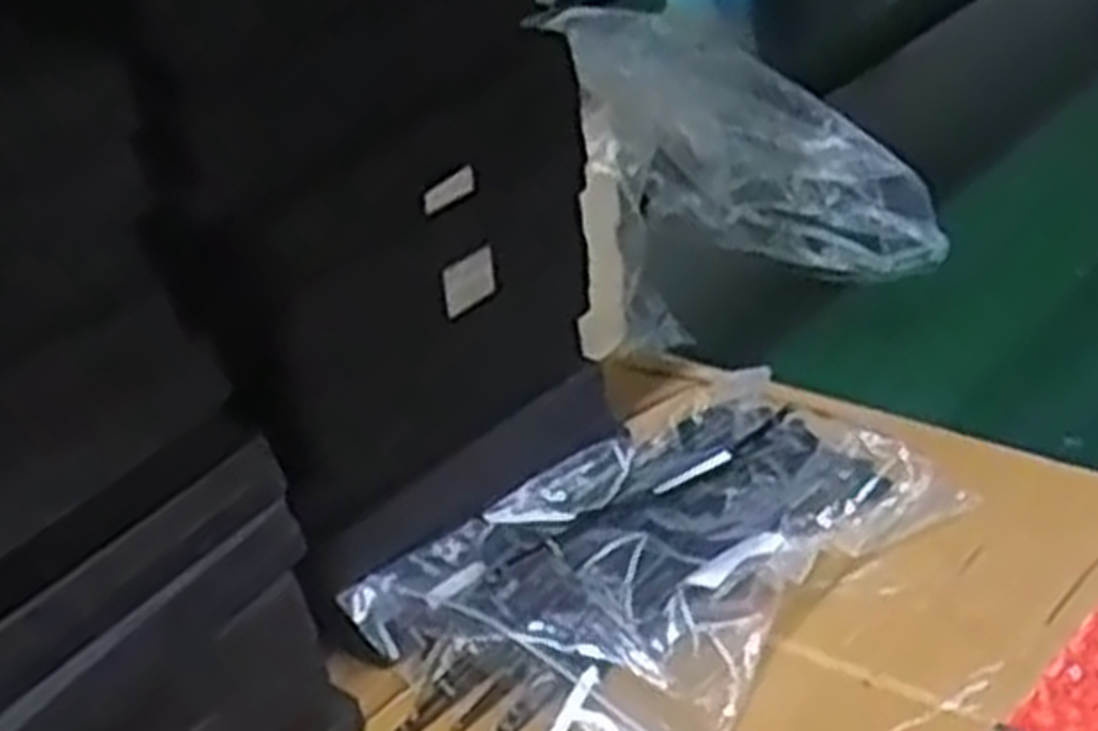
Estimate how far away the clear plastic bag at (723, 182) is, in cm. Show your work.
Edge pixels: (587, 234), (947, 237)
True size ≈ 17.5 cm
Size in pixels = √((947 − 587)² + (237 − 234)²) = 360 px
Focal length ≈ 1400 px
Distance from the camera = focal length × true size / size in pixels = 1400 × 17.5 / 360 = 68.1 cm
